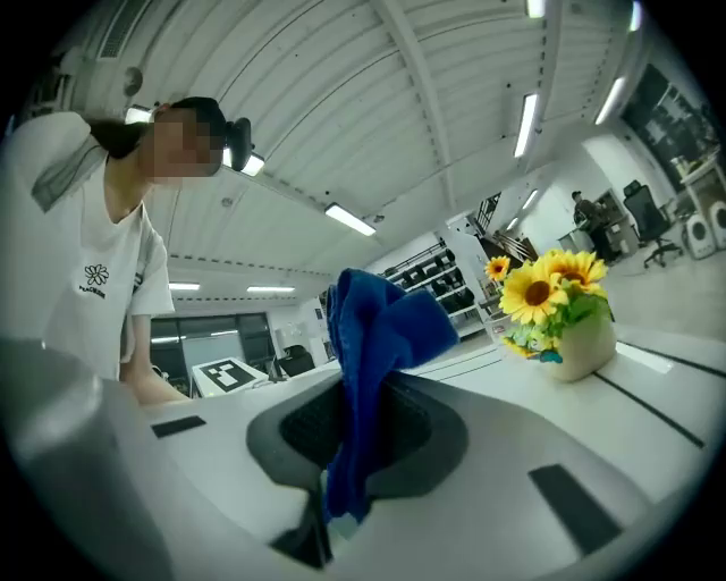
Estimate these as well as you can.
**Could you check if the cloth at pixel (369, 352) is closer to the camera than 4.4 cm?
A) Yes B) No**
B

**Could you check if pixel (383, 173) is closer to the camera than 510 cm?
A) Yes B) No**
A

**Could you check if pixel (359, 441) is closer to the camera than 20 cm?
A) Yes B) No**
A

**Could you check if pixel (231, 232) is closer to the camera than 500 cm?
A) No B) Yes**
B

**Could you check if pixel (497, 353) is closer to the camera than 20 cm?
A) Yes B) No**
B

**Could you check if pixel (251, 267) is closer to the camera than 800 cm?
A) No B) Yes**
B

